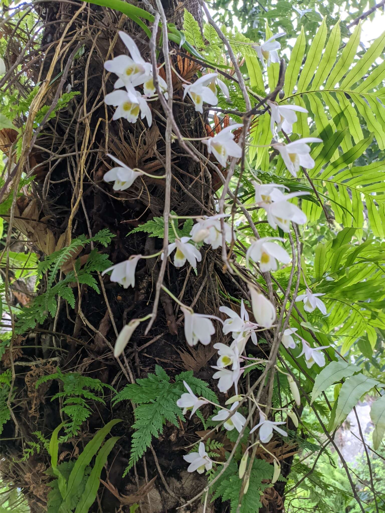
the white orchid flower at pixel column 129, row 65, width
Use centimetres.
Approximately 4.0 cm.
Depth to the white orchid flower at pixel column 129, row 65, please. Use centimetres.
31.3 cm or so.
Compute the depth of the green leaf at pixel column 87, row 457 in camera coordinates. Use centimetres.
That's 42.5 cm.
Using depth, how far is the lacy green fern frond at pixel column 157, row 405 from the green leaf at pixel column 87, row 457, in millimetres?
approx 92 mm
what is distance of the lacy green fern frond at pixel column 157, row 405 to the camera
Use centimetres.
Its depth is about 41.2 cm.
